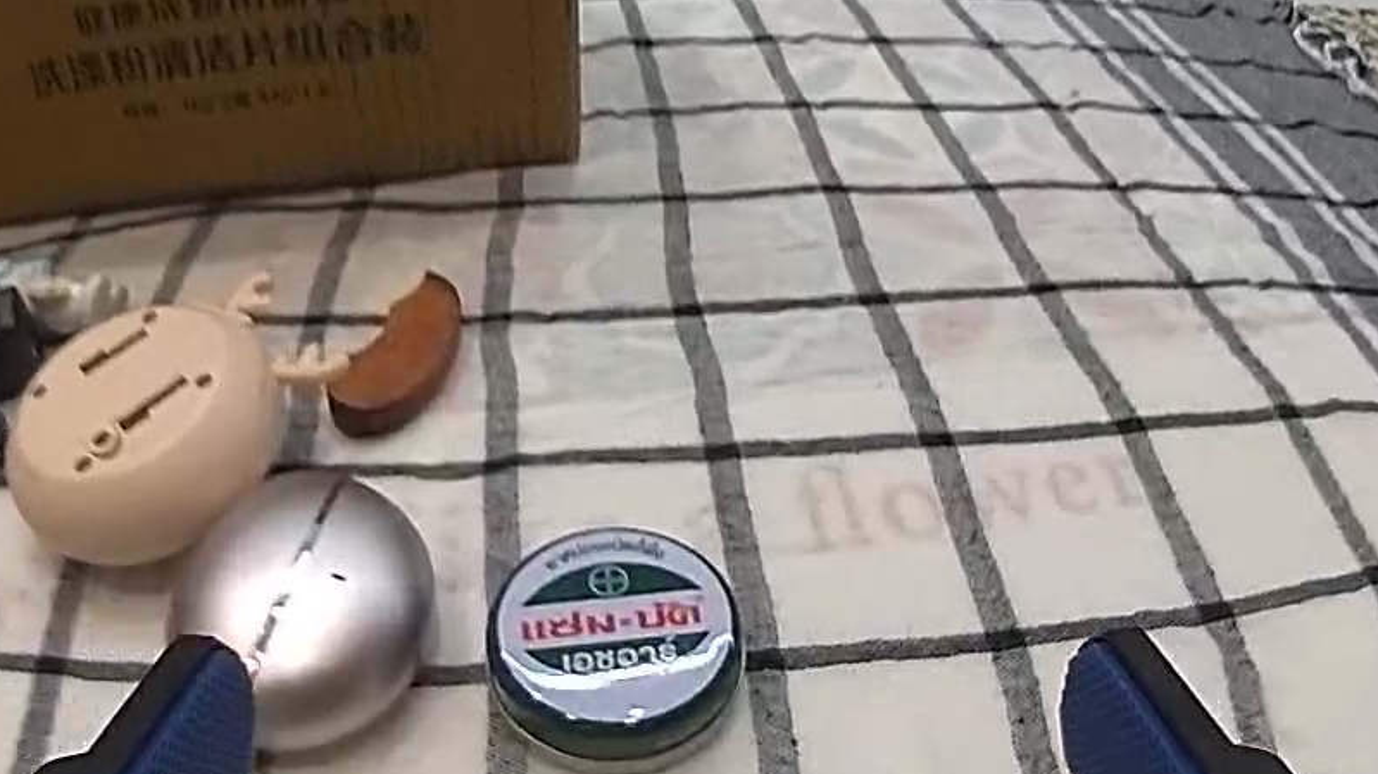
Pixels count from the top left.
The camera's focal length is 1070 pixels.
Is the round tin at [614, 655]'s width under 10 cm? Yes
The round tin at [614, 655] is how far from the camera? 7.4 in
